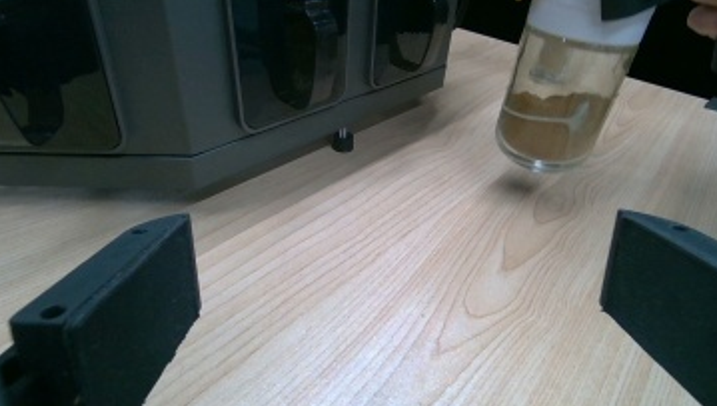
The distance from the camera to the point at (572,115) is 0.24 m.
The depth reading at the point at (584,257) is 0.25 m.
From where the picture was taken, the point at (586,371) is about 0.18 m away.
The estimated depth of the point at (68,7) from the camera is 0.18 m.
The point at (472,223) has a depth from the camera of 0.26 m.
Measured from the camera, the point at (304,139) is 0.29 m away.
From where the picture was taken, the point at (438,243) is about 0.25 m away.
